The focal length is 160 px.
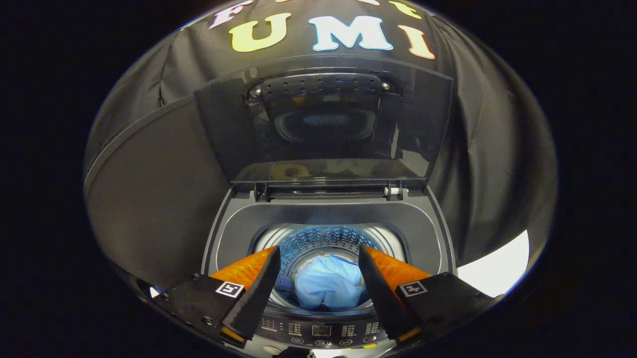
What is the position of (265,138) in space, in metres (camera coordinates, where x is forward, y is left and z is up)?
(0.229, 0.087, 0.082)

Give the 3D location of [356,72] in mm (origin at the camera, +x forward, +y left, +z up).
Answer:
(150, -40, 159)

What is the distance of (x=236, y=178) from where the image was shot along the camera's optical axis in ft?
0.96

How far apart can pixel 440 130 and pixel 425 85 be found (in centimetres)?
8.7

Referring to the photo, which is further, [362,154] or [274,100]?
[362,154]

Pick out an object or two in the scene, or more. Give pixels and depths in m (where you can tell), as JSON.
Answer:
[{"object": "control panel", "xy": [321, 330]}, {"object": "light blue garment", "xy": [328, 286]}, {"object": "dark top-loading washing machine", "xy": [328, 214]}, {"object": "hinge bar", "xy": [323, 190], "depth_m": 0.286}, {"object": "drum", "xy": [323, 238]}]

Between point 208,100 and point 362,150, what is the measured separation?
0.852 ft

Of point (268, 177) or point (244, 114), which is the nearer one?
point (244, 114)

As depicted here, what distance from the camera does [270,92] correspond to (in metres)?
0.17

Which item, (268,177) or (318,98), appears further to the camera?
(268,177)

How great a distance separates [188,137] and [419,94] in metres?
0.36

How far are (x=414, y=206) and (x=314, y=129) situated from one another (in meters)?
0.21

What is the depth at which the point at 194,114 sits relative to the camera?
0.19 metres

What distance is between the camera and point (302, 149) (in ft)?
0.80

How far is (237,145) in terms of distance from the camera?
0.24 m

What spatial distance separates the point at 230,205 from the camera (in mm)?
275

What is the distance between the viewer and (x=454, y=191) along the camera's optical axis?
0.64m

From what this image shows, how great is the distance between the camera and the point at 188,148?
19.2 centimetres
